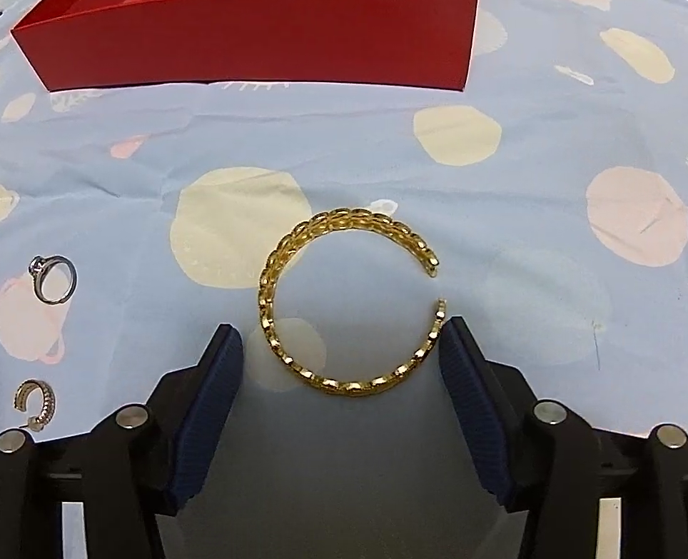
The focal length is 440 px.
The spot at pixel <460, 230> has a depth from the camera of 5.6 in.
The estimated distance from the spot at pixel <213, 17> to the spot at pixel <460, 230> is 5.1 in.
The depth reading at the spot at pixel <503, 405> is 3.4 in.
